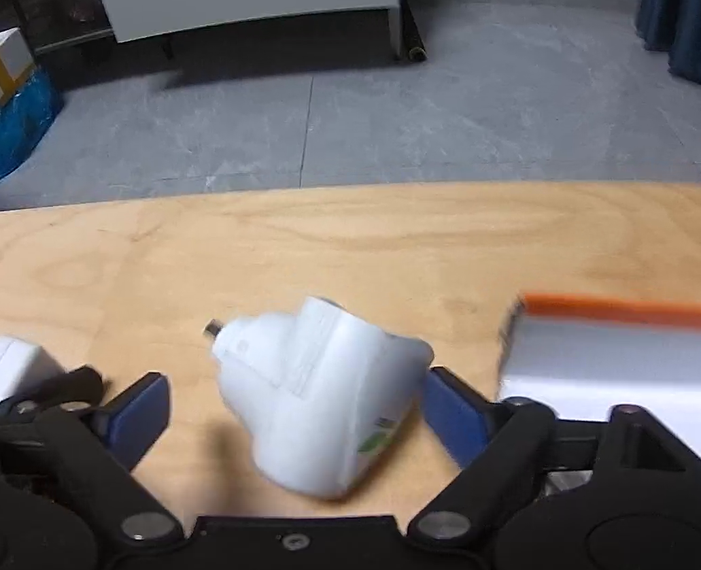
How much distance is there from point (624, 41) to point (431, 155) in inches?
29.93

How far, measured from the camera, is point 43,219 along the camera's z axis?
25.4 centimetres

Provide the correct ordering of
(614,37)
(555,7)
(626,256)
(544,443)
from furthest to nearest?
(555,7) → (614,37) → (626,256) → (544,443)

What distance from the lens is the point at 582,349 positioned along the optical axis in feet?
0.49

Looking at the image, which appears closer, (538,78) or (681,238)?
(681,238)

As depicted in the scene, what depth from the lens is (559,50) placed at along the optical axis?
1.04 metres

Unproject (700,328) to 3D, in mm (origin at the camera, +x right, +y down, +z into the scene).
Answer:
(113, 15, 134)

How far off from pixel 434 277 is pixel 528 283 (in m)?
0.04

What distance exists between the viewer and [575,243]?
21.3 centimetres

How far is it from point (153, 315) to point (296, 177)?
0.65 meters

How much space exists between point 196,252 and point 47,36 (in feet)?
3.71

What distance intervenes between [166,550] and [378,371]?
0.08m

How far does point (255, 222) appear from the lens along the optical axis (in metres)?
0.24

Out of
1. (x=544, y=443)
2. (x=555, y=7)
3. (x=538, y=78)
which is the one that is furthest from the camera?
(x=555, y=7)

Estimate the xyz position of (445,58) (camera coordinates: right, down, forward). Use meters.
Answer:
(0.218, -0.493, 1.026)

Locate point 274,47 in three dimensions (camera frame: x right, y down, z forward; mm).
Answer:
(-174, -570, 1112)

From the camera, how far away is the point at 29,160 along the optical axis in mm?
930

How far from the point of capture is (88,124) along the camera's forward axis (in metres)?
0.99

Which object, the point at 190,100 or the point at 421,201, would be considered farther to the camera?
the point at 190,100

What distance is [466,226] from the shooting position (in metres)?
0.22

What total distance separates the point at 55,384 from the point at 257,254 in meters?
0.10

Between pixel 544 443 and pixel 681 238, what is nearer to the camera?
pixel 544 443

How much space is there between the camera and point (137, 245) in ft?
0.76
